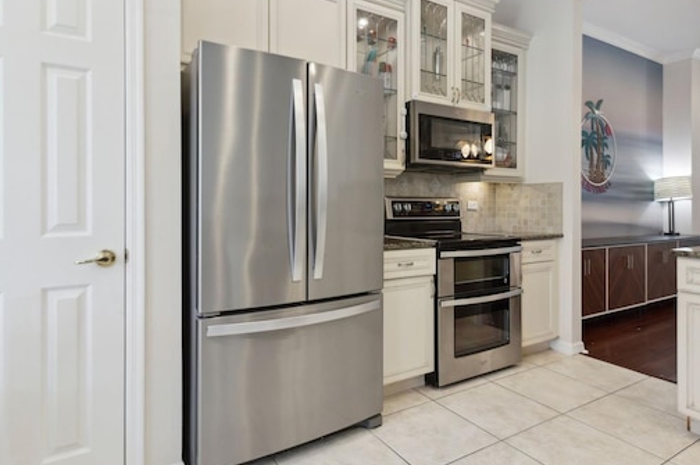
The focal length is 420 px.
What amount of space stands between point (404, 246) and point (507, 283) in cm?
92

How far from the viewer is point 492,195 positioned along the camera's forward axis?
383cm

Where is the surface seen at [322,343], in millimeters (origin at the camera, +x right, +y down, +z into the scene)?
(-125, 520, 2023)

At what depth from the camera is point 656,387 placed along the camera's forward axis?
2.69 metres

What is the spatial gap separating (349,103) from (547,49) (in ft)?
7.58

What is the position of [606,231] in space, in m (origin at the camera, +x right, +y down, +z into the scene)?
(2.96, -0.02, 4.78)

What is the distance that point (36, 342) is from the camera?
1562mm

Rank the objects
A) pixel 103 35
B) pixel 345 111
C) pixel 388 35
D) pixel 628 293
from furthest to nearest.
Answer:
pixel 628 293 > pixel 388 35 > pixel 345 111 > pixel 103 35

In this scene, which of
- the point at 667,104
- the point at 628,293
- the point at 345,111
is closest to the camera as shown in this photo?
the point at 345,111

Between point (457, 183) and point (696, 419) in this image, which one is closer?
point (696, 419)

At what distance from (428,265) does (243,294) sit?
1.25 metres

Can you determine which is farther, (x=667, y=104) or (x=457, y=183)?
(x=667, y=104)

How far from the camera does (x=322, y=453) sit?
80.5 inches

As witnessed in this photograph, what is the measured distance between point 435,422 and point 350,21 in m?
2.46

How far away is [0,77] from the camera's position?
57.4 inches

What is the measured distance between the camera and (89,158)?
162 cm

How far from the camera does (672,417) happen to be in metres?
2.31

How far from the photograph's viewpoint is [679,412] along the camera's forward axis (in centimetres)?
220

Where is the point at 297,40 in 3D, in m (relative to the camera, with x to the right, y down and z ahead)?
(-0.31, -1.16, 2.50)

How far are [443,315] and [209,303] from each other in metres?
1.50

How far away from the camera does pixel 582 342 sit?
139 inches

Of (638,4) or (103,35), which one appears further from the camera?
(638,4)

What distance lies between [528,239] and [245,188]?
225cm
